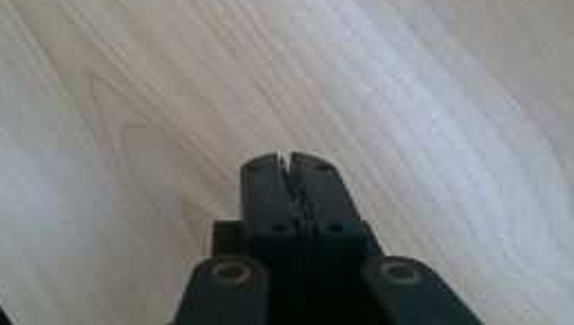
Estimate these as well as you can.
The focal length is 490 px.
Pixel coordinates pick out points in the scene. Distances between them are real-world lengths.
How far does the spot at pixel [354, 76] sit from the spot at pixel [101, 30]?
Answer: 11.5 centimeters
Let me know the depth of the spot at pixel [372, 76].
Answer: I'd estimate 20.6 centimeters.
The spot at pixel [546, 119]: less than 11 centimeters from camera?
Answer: nope
